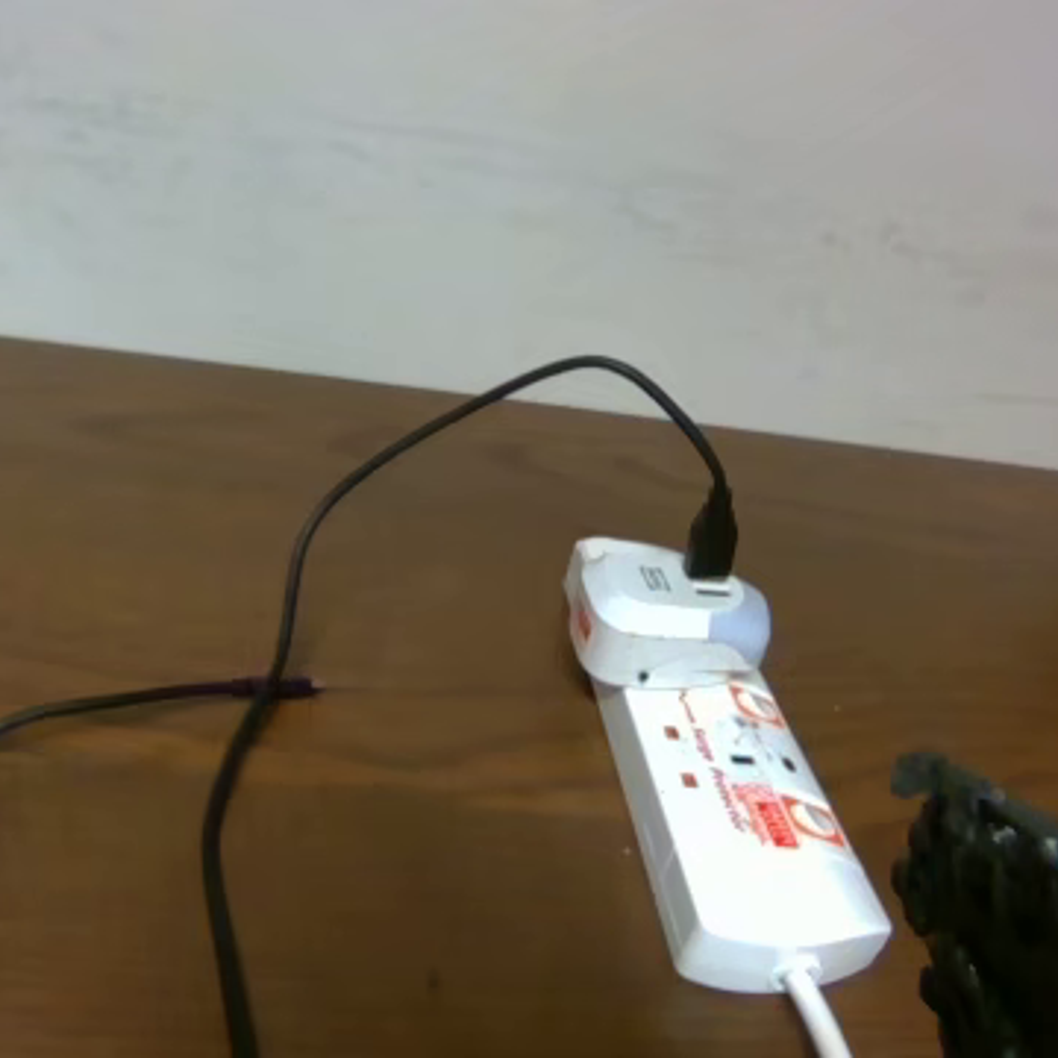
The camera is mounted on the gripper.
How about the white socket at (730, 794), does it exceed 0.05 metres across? yes
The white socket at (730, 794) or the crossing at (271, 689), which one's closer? the white socket
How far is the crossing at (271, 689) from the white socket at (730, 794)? 161 millimetres
